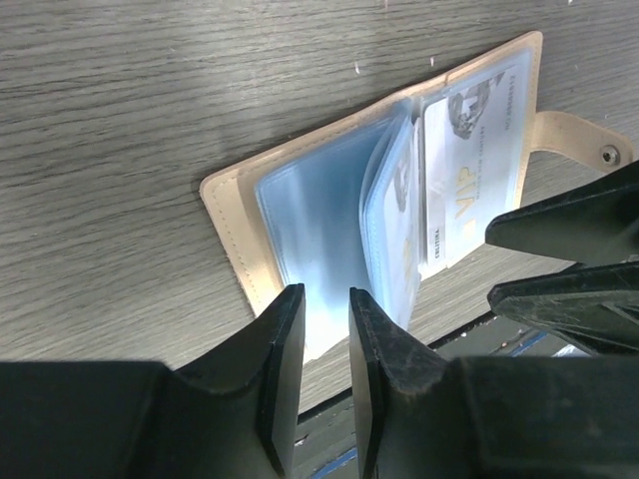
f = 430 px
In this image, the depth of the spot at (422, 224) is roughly 19.4cm.
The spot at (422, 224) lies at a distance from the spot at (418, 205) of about 1.7cm.
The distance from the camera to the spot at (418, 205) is 17.9cm.
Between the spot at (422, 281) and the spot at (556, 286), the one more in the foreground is the spot at (556, 286).
